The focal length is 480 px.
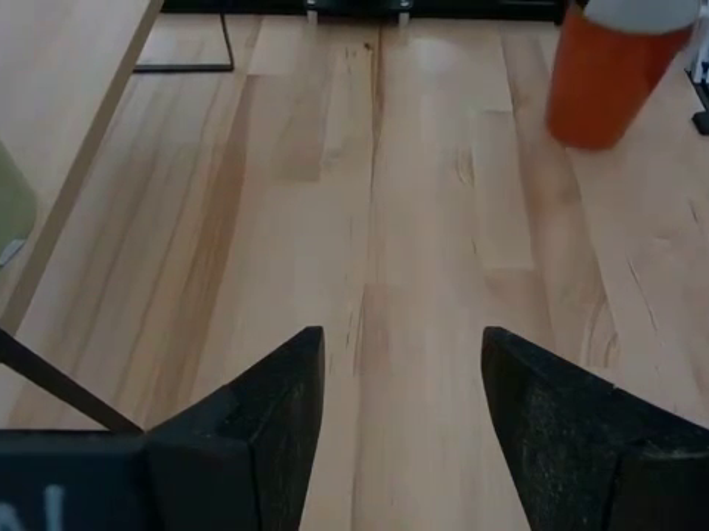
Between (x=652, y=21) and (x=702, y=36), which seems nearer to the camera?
(x=652, y=21)

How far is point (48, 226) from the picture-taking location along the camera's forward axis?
224 mm

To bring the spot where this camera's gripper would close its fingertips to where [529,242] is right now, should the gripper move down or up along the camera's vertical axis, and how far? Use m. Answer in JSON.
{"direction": "up", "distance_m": 0.039}

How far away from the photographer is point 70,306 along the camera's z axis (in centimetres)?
36.2

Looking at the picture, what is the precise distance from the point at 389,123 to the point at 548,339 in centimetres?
25.4

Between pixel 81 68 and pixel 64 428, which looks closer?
pixel 81 68

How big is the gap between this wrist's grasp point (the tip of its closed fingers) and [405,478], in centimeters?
21.5

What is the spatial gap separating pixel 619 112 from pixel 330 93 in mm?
273

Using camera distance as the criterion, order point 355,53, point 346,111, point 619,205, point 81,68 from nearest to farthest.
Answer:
point 81,68 < point 619,205 < point 346,111 < point 355,53

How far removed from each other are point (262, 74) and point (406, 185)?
0.710 feet

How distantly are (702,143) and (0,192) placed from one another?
1.784 ft

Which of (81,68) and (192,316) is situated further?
(192,316)

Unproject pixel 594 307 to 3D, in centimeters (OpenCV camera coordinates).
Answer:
(18.0, 3.2, 35.2)

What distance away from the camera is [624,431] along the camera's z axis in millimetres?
61

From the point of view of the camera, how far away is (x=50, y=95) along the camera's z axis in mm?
274

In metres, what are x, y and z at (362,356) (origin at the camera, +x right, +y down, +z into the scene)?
(0.006, 0.064, 0.336)

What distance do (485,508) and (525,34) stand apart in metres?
0.504

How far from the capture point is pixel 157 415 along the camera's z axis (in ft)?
1.036

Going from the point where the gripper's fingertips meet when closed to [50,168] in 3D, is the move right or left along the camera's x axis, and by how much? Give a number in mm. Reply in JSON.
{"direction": "left", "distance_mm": 165}

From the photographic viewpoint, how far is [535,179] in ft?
1.392

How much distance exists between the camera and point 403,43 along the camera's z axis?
1.770 feet

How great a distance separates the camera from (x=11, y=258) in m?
0.210

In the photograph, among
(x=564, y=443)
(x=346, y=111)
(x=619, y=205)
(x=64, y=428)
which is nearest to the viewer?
(x=564, y=443)

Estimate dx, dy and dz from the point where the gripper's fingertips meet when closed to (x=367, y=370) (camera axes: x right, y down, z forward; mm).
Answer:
(-5, 53, 221)

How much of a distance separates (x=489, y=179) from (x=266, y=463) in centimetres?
39.8

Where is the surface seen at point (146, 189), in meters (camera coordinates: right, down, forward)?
(-0.183, -0.067, 0.427)

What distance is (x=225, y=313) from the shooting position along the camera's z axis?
356 mm
